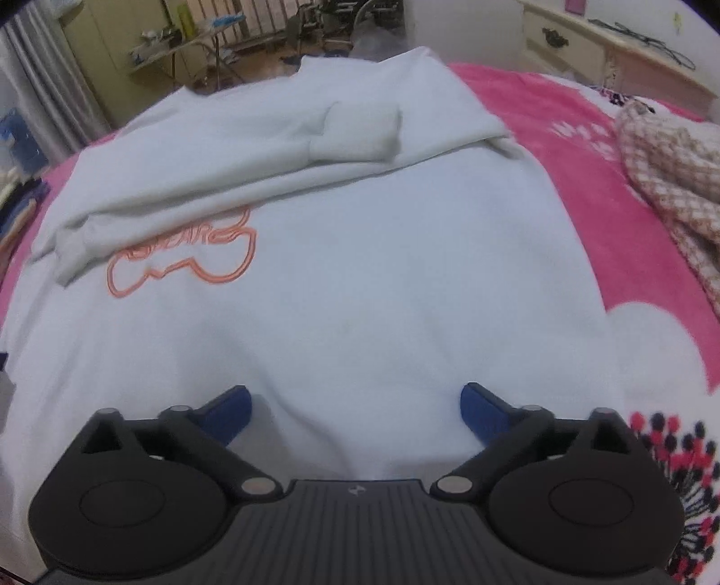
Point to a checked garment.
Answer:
(671, 180)

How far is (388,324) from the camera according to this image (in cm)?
14.9

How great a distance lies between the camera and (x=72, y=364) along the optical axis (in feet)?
0.53

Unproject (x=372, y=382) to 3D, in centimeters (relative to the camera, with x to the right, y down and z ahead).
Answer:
(0.6, 3.1, 13.7)

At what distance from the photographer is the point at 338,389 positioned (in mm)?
137

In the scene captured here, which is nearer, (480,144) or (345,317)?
(345,317)

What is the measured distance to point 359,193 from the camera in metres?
0.20

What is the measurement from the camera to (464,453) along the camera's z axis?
0.12 m

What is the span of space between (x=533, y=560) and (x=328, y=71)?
385 millimetres

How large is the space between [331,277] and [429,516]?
0.431ft

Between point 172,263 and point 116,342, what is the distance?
2.44 inches

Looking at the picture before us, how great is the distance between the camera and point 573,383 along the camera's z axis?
12.4cm

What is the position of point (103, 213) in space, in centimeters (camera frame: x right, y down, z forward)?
(-22.1, -8.2, 22.0)

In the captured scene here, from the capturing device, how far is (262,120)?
244mm

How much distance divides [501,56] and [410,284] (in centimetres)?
126.0

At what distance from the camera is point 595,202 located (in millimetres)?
181

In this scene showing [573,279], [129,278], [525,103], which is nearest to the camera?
[573,279]
